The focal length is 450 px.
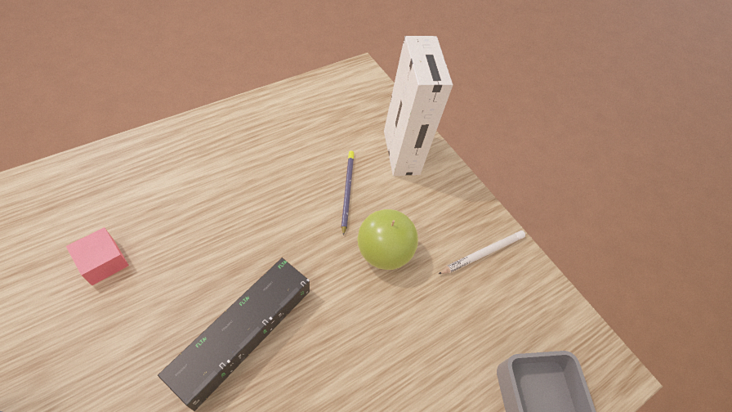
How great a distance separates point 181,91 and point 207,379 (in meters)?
1.70

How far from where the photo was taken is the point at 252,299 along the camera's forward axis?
505mm

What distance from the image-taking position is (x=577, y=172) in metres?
1.91

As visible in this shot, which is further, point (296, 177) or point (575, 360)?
point (296, 177)

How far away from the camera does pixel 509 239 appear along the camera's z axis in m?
0.62

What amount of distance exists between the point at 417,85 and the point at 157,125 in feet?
1.32

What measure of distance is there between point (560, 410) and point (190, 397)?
0.41 m

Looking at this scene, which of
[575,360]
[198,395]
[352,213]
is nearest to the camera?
[198,395]

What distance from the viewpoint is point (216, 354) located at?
469 millimetres

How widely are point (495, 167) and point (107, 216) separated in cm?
156.8

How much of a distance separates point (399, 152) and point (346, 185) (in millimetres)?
88

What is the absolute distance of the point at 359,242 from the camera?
55.5cm

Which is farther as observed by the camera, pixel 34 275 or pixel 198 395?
pixel 34 275

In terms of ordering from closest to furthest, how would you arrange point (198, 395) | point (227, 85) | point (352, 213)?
1. point (198, 395)
2. point (352, 213)
3. point (227, 85)

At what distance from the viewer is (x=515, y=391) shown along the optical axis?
0.49m

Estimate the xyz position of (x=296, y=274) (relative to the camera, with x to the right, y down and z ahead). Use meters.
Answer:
(-0.083, 0.081, 0.527)

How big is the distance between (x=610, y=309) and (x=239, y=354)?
1497mm

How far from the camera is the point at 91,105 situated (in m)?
1.80

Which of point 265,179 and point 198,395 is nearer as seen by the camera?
point 198,395

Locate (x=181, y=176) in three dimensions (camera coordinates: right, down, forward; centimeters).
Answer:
(-25.9, -4.1, 62.7)

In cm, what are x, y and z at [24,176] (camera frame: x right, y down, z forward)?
(-45.9, -4.0, 59.9)

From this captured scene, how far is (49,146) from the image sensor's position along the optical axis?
166.9cm

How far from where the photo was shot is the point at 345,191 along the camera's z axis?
637 millimetres
